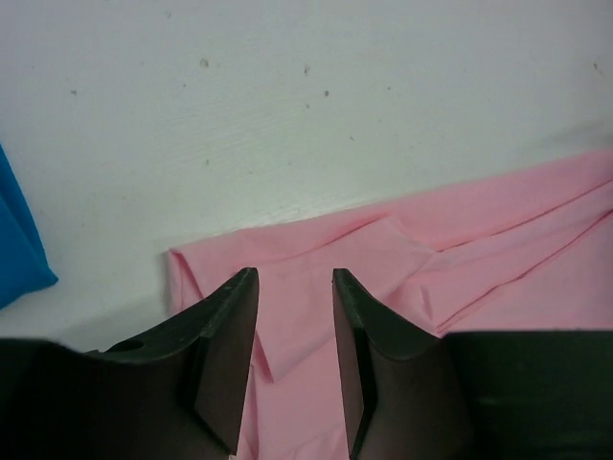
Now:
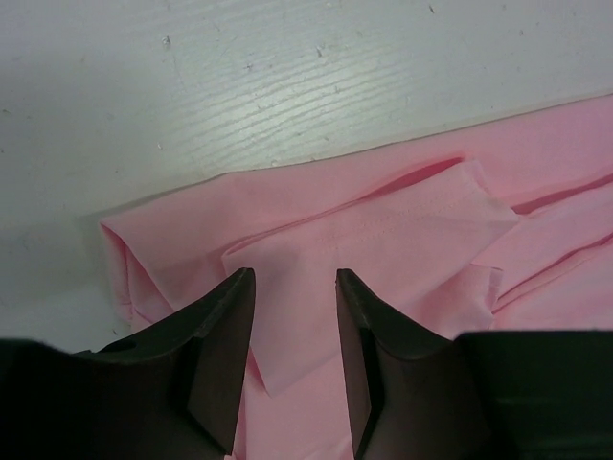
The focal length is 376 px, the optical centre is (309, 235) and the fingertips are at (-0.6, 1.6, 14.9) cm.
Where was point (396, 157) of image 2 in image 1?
[344, 217]
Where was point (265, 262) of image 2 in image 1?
[264, 281]
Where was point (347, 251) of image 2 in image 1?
[319, 274]
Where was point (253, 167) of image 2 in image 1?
[255, 225]
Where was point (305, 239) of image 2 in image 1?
[289, 267]
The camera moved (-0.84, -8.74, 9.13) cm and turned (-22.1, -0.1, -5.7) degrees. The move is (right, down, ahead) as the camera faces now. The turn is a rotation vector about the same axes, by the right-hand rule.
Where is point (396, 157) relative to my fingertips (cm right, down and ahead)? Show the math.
In image 1: (344, 217)
Lens distortion: small
With the camera's turn undone = (344, 217) rotated by (22.1, 0.1, 5.7) degrees = (358, 65)
Disparity in y = 65 - 157 = -92 px
Pixels from centre = 65 - 235 = -170 px
Depth = (focal length × move down - pixels from centre × move ahead) / disparity = (376 × (-8.74) - (-170) × 9.13) / (-92) = (-3286.24 - (-1552.1)) / (-92) = -1734.14 / (-92) = 18.8 cm
Right of the camera = (x - centre x) × depth / focal length = (396 - 309) × 18.8 / 376 = 4.4 cm
Down from the camera = (y - centre y) × depth / focal length = (157 - 235) × 18.8 / 376 = -3.9 cm
Offset = (right, down, depth) - fingertips = (4.4, -3.9, 18.8) - (-0.6, 1.6, 14.9) = (5.0, -5.5, 3.9) cm
Is that point where the fingertips would close? no
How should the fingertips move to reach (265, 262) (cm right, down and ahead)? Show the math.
In image 1: (264, 281)
Lens distortion: small
With the camera's turn undone = (264, 281) rotated by (22.1, 0.1, 5.7) degrees = (266, 129)
Disparity in y = 129 - 262 = -133 px
Pixels from centre = 129 - 235 = -106 px
Depth = (focal length × move down - pixels from centre × move ahead) / disparity = (376 × (-8.74) - (-106) × 9.13) / (-133) = (-3286.24 - (-967.78)) / (-133) = -2318.46 / (-133) = 17.4 cm
Right of the camera = (x - centre x) × depth / focal length = (265 - 309) × 17.4 / 376 = -2.0 cm
Down from the camera = (y - centre y) × depth / focal length = (262 - 235) × 17.4 / 376 = 1.2 cm
Offset = (right, down, depth) - fingertips = (-2.0, 1.2, 17.4) - (-0.6, 1.6, 14.9) = (-1.4, -0.4, 2.5) cm
Is that point where the fingertips would close? no
